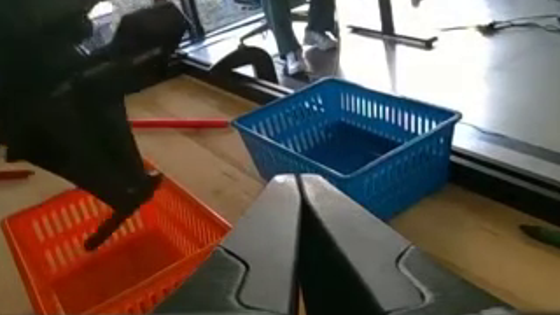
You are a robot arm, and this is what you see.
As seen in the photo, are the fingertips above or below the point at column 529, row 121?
Below.

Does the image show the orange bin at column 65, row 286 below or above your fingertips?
Below.

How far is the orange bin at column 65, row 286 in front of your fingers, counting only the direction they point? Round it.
23 cm.

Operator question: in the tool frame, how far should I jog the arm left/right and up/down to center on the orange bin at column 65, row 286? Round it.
14 cm to the left / 21 cm down.

